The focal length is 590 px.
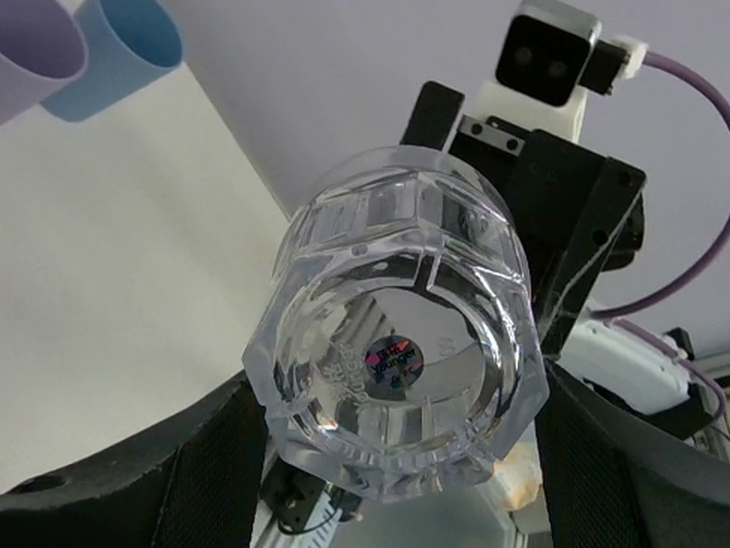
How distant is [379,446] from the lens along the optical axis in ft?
0.444

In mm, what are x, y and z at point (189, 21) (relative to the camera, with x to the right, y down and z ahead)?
(-237, -341, 822)

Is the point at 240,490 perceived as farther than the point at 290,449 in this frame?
No

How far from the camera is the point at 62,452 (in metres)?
0.468

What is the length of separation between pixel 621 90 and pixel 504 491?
25.36 inches

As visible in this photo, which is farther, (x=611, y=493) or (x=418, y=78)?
(x=418, y=78)

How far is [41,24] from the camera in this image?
469 millimetres

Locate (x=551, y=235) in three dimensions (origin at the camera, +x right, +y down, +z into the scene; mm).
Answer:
(91, -19, 283)

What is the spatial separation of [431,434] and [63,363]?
450 mm

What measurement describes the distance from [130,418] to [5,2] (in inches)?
13.38

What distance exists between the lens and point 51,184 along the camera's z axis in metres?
0.550

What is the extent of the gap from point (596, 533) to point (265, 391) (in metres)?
0.075

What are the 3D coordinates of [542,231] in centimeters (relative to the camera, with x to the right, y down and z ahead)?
(8.7, -2.1, 28.4)

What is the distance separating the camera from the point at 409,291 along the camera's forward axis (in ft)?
0.410

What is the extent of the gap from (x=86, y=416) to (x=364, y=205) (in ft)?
1.447

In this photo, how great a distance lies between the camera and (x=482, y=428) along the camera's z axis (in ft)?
0.424

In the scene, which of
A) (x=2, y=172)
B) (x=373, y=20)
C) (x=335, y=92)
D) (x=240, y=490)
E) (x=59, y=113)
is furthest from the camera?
(x=335, y=92)

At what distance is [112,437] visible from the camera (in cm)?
50.5

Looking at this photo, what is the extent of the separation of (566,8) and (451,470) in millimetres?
246

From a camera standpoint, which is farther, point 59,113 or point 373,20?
point 373,20

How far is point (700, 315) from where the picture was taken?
79.8 centimetres

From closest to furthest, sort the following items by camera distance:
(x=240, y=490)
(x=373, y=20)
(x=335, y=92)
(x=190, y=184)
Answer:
(x=240, y=490) → (x=190, y=184) → (x=373, y=20) → (x=335, y=92)

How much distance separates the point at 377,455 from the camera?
135mm
